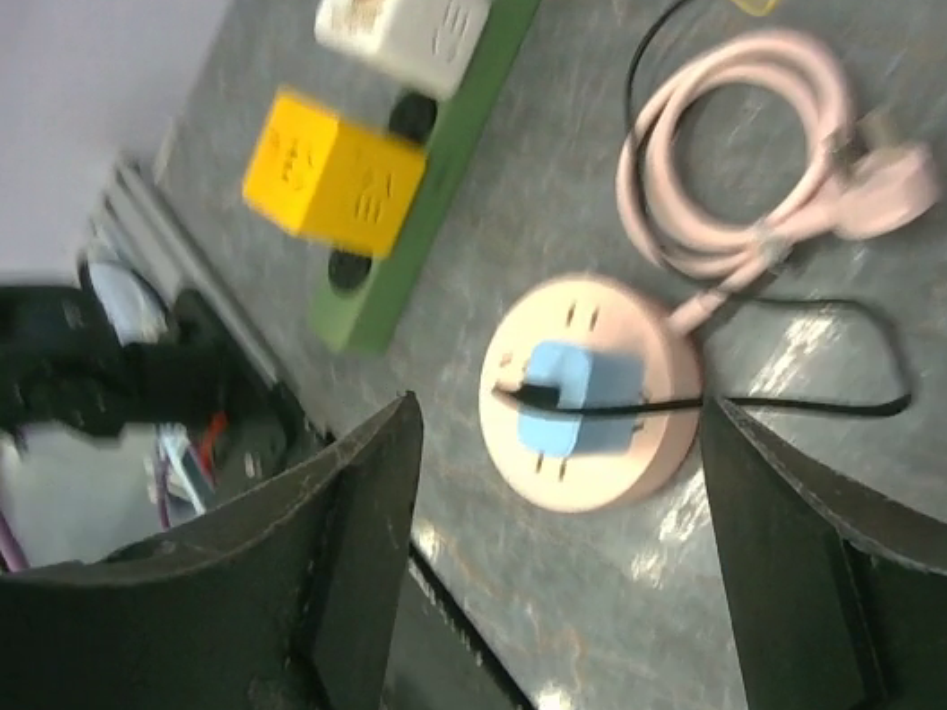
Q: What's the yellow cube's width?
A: 80 mm
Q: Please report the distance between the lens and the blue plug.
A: 250 mm
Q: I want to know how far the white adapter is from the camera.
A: 323 mm
